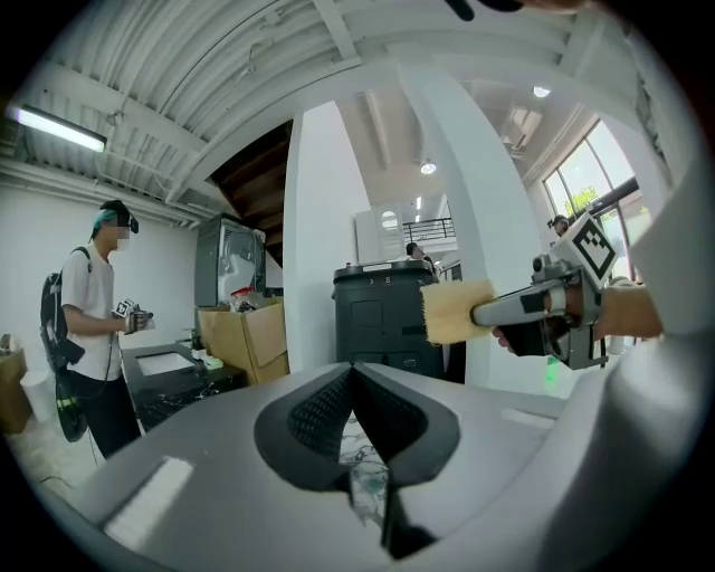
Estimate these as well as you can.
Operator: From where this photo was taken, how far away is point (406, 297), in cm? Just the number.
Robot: 78.1
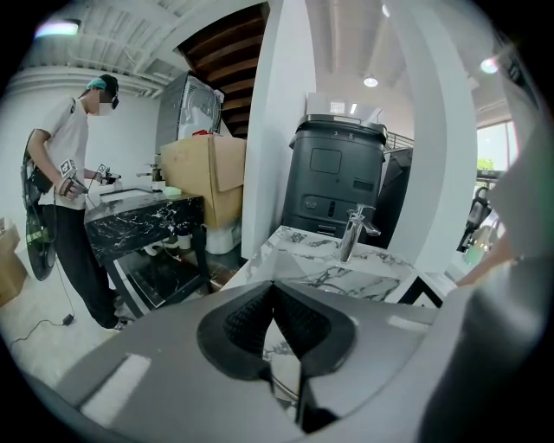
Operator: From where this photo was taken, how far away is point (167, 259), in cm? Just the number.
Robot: 79.4
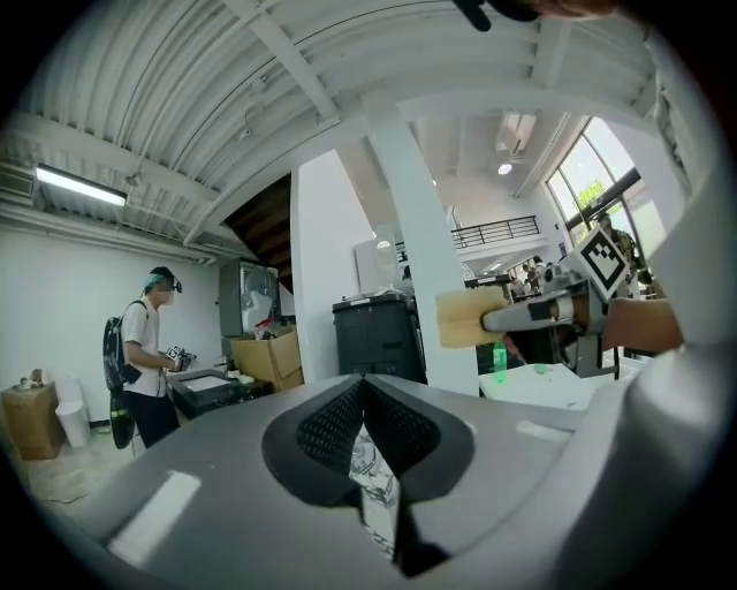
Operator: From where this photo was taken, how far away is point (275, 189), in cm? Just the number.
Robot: 177.3
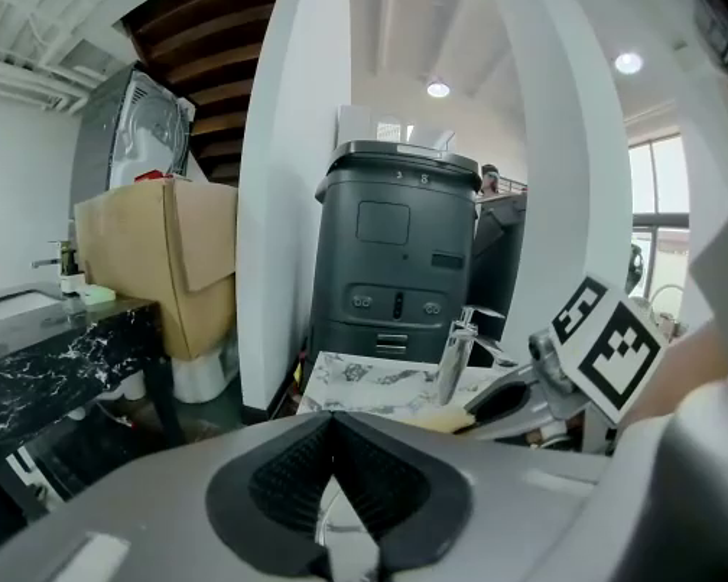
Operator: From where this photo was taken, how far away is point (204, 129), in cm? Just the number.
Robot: 148.2
